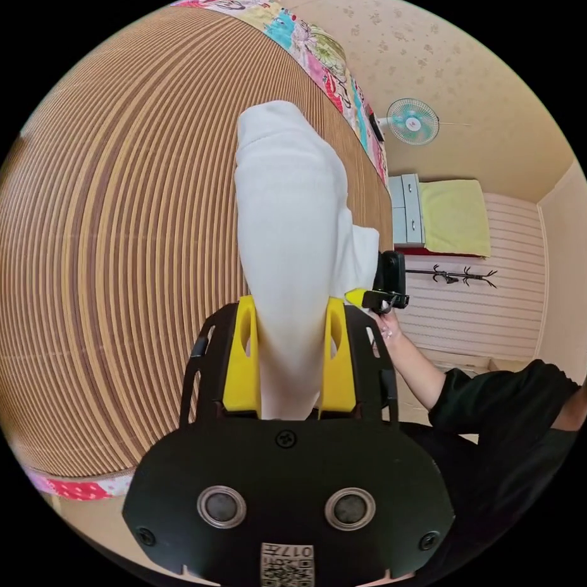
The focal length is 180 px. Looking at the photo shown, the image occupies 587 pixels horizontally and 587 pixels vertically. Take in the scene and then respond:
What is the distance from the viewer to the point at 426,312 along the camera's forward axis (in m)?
2.243

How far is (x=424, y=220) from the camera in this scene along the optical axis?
1975 millimetres

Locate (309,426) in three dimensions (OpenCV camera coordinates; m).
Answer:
(0.005, 0.043, 0.048)

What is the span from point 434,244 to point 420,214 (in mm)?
460

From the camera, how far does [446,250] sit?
6.037ft

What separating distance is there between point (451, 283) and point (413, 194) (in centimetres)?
134.0

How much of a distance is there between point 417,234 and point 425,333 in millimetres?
1499

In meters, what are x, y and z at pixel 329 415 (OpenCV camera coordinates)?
(0.014, 0.047, 0.058)

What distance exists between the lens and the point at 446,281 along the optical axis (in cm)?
197.2

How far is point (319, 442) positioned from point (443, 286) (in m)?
2.983

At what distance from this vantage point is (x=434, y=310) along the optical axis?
7.123 feet

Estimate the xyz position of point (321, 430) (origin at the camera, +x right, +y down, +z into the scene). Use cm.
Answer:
(0.9, 4.4, 4.7)

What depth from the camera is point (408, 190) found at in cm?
187.7

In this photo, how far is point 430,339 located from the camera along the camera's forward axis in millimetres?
2224

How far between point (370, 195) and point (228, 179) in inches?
31.37

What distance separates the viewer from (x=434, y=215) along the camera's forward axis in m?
1.873

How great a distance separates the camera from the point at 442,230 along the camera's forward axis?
6.018 feet

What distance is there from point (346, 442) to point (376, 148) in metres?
1.528
